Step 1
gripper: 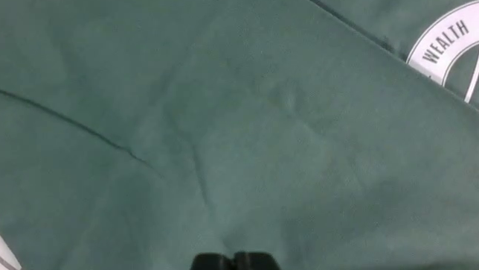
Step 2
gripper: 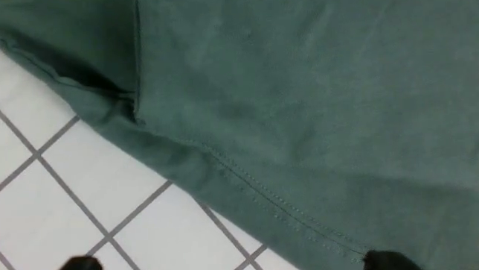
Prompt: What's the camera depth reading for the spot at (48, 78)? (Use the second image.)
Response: 28.7 centimetres

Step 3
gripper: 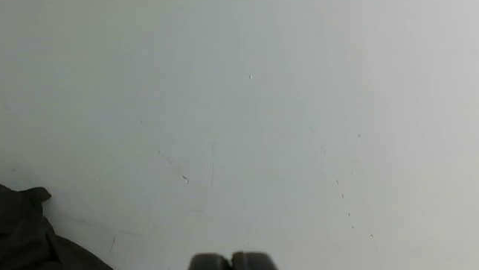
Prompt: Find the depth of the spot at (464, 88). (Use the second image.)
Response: 28.7 centimetres

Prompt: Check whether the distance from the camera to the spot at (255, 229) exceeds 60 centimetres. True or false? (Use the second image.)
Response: false

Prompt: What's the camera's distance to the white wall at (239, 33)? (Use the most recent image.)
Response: 79.0 centimetres

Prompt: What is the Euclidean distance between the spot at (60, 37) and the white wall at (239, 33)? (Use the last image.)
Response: 24.5 centimetres

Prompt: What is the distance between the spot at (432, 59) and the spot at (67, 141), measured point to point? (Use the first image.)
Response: 16.8 centimetres

